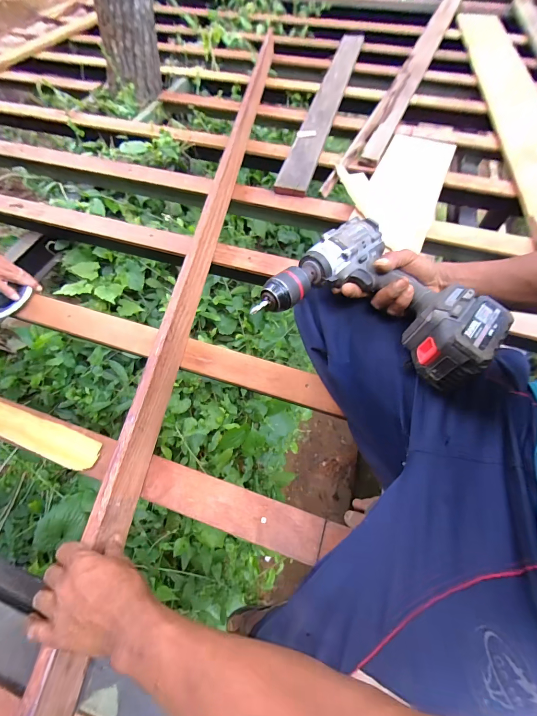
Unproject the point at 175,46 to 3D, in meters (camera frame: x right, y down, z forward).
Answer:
(-0.422, -1.416, 1.420)

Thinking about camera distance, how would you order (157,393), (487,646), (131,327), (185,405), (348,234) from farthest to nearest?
(185,405), (131,327), (157,393), (348,234), (487,646)

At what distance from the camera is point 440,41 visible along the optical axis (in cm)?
137.0

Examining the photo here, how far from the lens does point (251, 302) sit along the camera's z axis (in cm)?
117.9

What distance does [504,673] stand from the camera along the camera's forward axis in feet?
0.964

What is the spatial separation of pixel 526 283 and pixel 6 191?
1812 mm

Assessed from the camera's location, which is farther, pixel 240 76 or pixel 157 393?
pixel 240 76

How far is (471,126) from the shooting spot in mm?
1094

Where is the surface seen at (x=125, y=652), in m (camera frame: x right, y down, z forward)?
(-0.130, 0.268, 0.284)

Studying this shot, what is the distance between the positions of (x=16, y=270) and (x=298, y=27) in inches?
68.96

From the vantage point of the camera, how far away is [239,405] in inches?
42.69

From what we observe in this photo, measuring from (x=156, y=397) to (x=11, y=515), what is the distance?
674 mm

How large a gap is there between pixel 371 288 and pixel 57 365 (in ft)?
2.970

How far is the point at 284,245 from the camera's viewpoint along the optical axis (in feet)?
4.262

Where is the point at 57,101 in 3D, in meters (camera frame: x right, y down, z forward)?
(-0.801, -0.975, 1.186)

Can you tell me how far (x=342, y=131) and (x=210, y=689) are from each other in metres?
1.326

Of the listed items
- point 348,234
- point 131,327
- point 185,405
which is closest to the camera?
point 348,234

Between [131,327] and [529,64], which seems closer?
[131,327]

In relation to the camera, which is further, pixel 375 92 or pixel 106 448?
pixel 375 92

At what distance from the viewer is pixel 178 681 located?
0.821ft

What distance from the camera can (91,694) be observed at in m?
0.389

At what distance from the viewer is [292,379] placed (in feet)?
1.936

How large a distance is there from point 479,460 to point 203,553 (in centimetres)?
80.0
